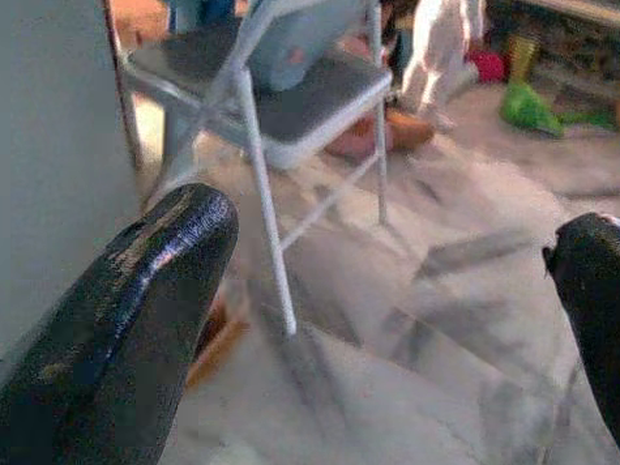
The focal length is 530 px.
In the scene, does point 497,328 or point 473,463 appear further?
point 497,328

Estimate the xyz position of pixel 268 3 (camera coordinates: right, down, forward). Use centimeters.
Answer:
(-5.0, -27.4, 62.9)

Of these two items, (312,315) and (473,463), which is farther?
(312,315)

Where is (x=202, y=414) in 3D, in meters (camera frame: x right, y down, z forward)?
(-0.176, 0.301, 0.906)

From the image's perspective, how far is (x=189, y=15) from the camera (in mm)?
1047

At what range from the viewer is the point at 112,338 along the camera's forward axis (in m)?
0.06

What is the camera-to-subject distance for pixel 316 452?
87.3cm

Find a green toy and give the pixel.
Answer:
(535, 110)

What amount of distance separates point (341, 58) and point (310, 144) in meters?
0.28

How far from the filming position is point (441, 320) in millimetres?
1085

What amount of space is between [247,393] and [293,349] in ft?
0.39

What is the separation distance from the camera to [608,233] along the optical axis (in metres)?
0.09

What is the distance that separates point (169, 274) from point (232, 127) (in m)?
0.76

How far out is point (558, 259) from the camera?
0.323 feet

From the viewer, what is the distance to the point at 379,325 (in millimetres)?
1061

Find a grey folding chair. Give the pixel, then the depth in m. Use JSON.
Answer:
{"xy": [281, 85], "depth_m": 0.886}

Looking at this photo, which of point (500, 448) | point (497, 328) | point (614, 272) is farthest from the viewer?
point (497, 328)

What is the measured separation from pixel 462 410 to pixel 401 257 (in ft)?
1.24

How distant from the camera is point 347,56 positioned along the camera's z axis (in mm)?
1026
